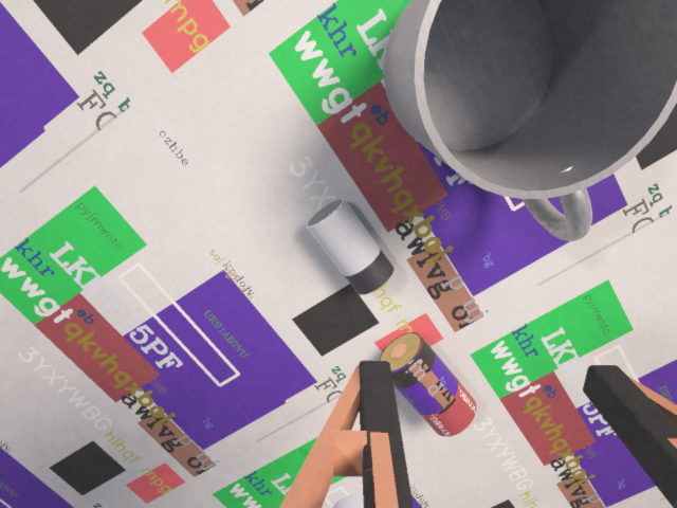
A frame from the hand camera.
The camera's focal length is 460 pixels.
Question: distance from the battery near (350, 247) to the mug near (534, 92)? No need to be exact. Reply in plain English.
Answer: The 3D distance between the battery near (350, 247) and the mug near (534, 92) comes to 125 millimeters.

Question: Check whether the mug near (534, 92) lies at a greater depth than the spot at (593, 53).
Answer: Yep.

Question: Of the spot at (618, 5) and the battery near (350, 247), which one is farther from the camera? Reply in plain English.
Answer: Between the battery near (350, 247) and the spot at (618, 5), the one lying at greater depth is the battery near (350, 247).

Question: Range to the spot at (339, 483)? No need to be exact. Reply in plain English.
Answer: The camera is separated from the spot at (339, 483) by 340 millimeters.

